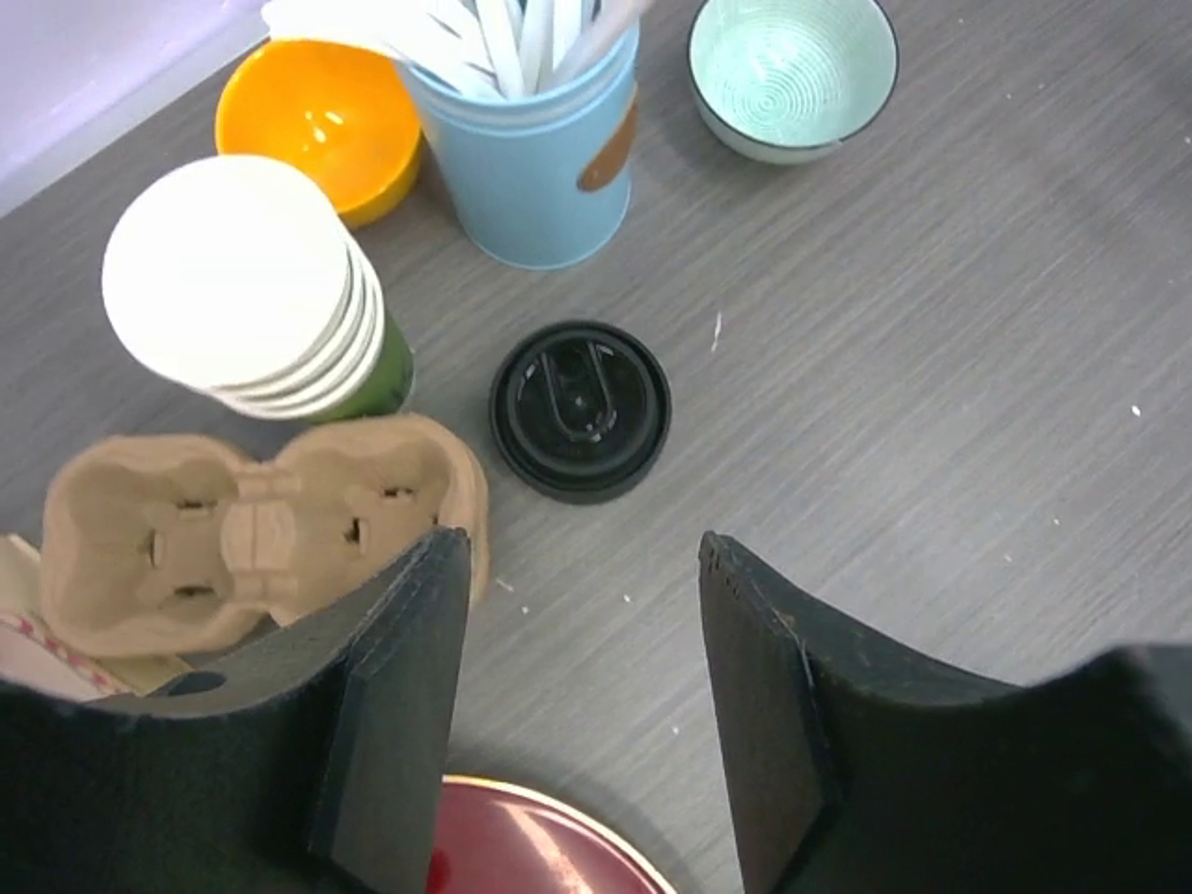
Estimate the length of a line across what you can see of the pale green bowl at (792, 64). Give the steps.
True size: about 10.7 cm
Edges: (691, 82), (894, 82)
Apparent size = 894 - 691 = 203 px
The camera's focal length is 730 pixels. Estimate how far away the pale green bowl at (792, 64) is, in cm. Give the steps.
Distance = focal length * true size / apparent size = 730 * 10.7 / 203 = 38.5 cm
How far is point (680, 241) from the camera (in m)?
0.432
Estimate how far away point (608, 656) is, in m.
0.394
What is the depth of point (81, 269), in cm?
43.8
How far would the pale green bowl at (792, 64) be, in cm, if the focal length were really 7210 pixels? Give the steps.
Distance = focal length * true size / apparent size = 7210 * 10.7 / 203 = 380.0 cm
